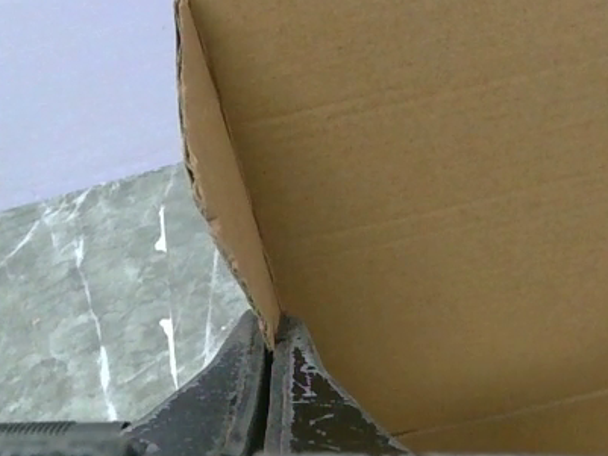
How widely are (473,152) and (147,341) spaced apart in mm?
262

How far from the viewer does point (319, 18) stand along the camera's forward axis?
143mm

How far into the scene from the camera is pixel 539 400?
23.6 centimetres

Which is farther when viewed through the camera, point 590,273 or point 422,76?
point 590,273

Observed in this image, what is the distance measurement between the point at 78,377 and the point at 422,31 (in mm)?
296

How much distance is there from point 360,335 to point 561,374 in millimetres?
79

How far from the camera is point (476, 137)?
167mm

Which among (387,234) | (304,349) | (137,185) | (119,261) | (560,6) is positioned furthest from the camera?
(137,185)

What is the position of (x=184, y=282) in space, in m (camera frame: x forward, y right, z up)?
(0.409, -0.075, -0.034)

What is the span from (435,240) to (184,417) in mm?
116

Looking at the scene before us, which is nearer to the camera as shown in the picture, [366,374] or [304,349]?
[304,349]

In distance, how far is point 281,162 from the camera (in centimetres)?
16.3

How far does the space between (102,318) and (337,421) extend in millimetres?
340

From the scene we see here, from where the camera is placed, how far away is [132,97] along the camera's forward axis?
0.475 metres

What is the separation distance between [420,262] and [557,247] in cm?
4.1

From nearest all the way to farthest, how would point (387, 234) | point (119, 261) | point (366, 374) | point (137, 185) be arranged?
1. point (387, 234)
2. point (366, 374)
3. point (119, 261)
4. point (137, 185)

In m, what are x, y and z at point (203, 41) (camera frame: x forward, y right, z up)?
(0.141, -0.021, 0.040)

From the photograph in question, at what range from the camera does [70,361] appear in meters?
0.377

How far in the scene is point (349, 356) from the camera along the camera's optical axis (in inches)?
8.26

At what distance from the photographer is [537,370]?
0.225 metres

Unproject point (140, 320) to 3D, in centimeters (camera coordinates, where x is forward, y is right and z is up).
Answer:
(39.2, -9.8, -5.6)

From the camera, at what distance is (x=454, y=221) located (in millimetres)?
182

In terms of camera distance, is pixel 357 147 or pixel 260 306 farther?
pixel 357 147
